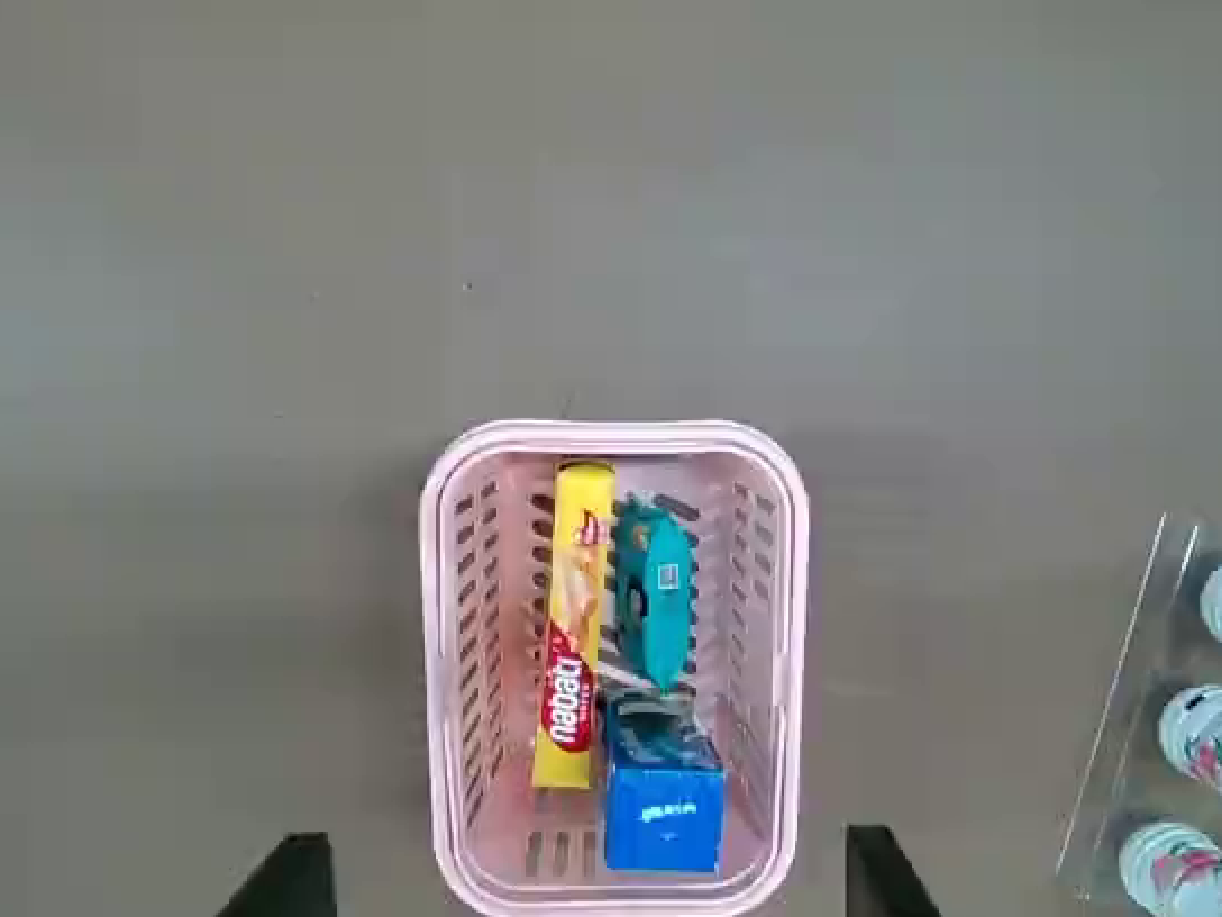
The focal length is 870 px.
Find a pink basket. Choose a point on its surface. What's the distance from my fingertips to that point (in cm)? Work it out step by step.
Where the fingertips would meet: at (598, 834), depth: about 15.6 cm
Pink basket: at (445, 731), depth: about 46.2 cm
Ahead = object depth - fingertip depth = 46.2 - 15.6 = 30.6 cm
Right of the fingertips: about -9.8 cm
Down from the fingertips: about 5.3 cm
Distance = sqrt(ahead^2 + right^2 + down^2) = sqrt(30.6^2 + (-9.8)^2 + 5.3^2) = 32.6 cm
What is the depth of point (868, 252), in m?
0.570
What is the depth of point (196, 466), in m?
0.581
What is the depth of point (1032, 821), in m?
0.645
